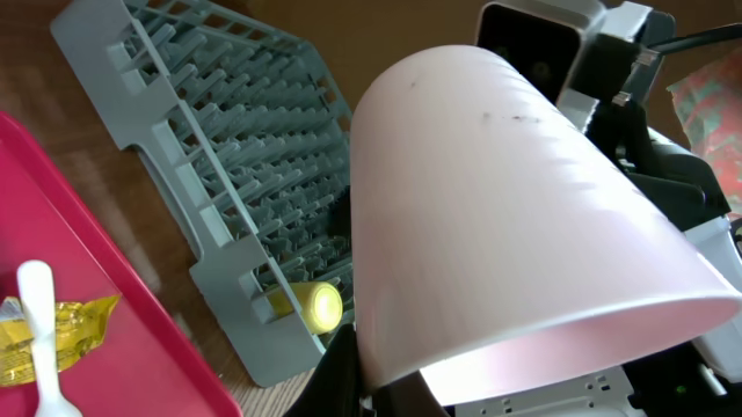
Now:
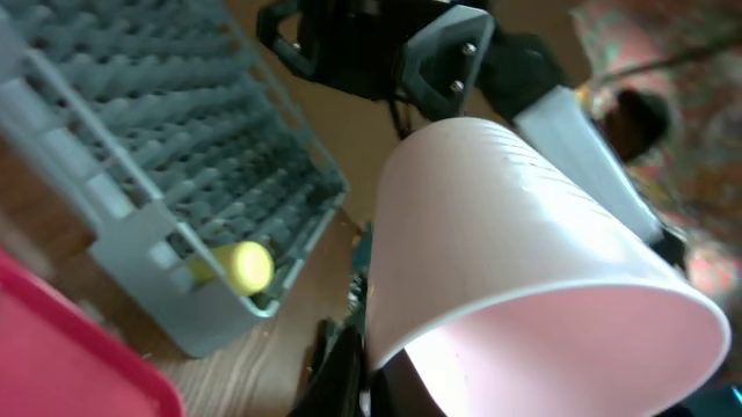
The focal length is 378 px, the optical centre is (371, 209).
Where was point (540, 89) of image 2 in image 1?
moved
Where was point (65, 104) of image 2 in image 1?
[193, 143]
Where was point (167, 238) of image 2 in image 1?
[255, 269]
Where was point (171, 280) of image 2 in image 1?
[252, 309]
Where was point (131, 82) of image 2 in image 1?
[242, 126]
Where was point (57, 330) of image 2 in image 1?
[155, 339]
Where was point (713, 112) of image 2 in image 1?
out of view
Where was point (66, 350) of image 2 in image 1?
[160, 359]
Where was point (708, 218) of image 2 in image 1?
out of view
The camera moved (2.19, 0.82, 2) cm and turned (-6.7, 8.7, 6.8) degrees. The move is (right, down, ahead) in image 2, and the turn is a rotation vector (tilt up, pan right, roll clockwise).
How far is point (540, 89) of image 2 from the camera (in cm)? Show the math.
Match in image 1: it moved, so can't triangulate
Estimated depth: about 31.2 cm
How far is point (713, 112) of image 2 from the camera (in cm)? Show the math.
Match in image 1: out of view, so can't triangulate
Estimated depth: about 216.0 cm
